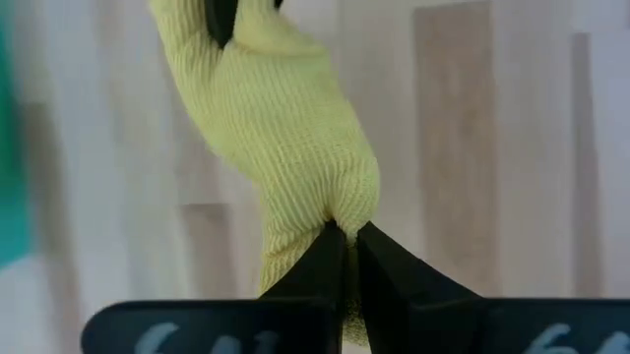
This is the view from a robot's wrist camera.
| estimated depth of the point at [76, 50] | 0.226 metres |
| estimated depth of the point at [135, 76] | 0.222 metres |
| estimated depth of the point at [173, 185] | 0.225 metres |
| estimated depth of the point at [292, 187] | 0.095 metres |
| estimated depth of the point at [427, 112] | 0.197 metres |
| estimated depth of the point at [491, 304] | 0.034 metres |
